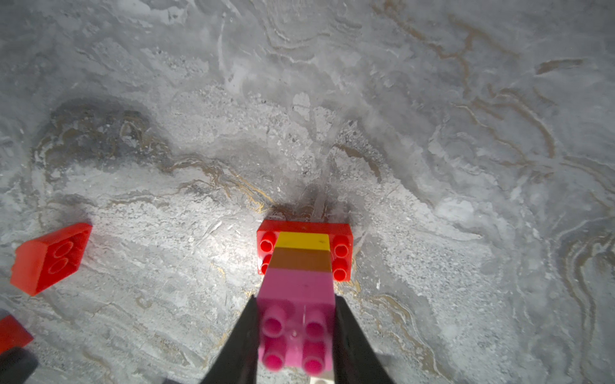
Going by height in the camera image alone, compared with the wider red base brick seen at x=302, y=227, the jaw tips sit lower.
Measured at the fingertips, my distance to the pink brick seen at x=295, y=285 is 1 cm.
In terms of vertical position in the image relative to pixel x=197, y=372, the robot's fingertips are further up.
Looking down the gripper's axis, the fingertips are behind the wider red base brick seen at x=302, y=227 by 6 cm.
